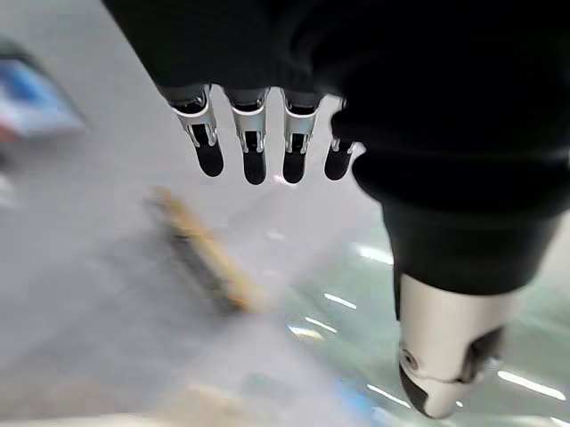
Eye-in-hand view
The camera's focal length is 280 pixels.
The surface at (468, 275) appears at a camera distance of 7.3 cm.
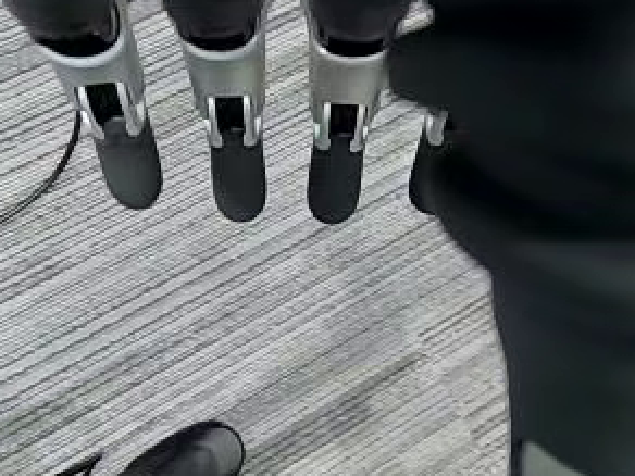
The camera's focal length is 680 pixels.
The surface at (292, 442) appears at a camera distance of 60.4 cm.
